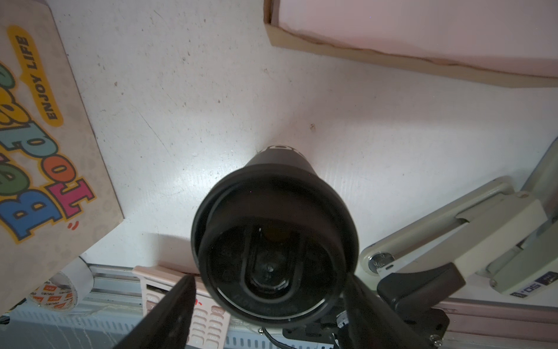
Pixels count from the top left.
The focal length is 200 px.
Guess how far the spot at pixel (x=194, y=148) is from the lens.
(1) 204 mm (2) 95 mm (3) 943 mm (4) 439 mm
(1)
I'd like the distance from the camera to the spot at pixel (x=247, y=51).
(1) 97 mm (2) 54 mm (3) 172 mm
(3)
What's the straight distance from the spot at pixel (x=75, y=92) over to the spot at pixel (x=241, y=86)?
(1) 167 mm (2) 332 mm
(1)
